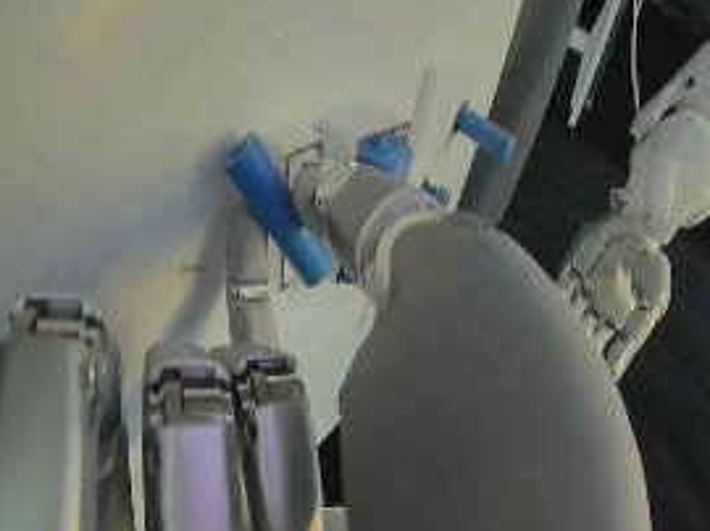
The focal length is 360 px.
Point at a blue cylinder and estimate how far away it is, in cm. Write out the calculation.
Position in the image: (251, 166)
Edges: (236, 146), (320, 280)
Size in pixels = √((320 − 236)² + (280 − 146)²) = 158 px
Real size ≈ 5.3 cm
Depth = focal length × real size ÷ size in pixels = 360 × 5.3 ÷ 158 = 12.1 cm
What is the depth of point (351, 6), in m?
0.12
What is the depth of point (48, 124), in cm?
6.6
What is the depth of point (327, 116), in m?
0.14
